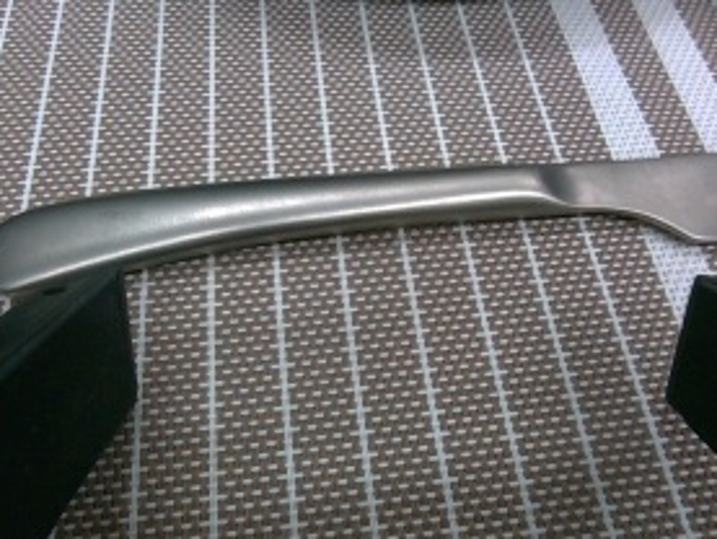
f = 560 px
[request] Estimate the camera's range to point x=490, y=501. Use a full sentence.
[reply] In camera coordinates, point x=490, y=501 has a depth of 9.3 cm.
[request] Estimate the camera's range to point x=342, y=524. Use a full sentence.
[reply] In camera coordinates, point x=342, y=524 has a depth of 9.1 cm.
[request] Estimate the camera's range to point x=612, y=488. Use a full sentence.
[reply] In camera coordinates, point x=612, y=488 has a depth of 9.5 cm.
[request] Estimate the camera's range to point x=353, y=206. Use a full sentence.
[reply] In camera coordinates, point x=353, y=206 has a depth of 11.3 cm.
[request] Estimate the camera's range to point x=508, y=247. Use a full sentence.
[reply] In camera coordinates, point x=508, y=247 has a depth of 11.5 cm.
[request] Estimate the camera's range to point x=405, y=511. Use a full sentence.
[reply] In camera coordinates, point x=405, y=511 has a depth of 9.2 cm.
